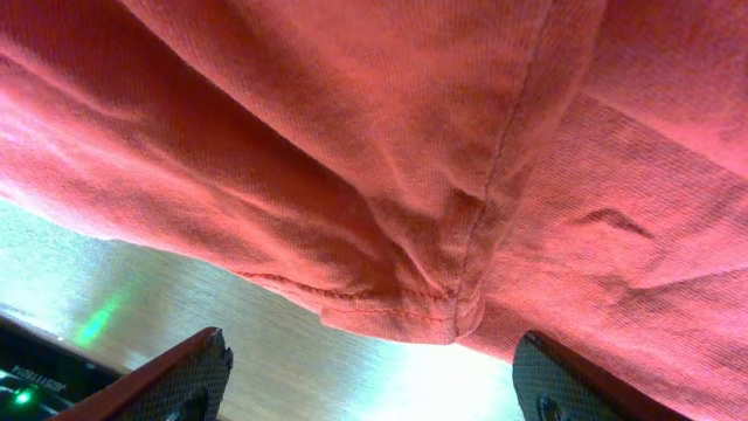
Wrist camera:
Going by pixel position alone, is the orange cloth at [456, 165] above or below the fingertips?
above
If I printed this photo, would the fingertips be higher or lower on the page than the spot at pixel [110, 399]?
higher
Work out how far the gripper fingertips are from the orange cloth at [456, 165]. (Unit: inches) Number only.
2.0
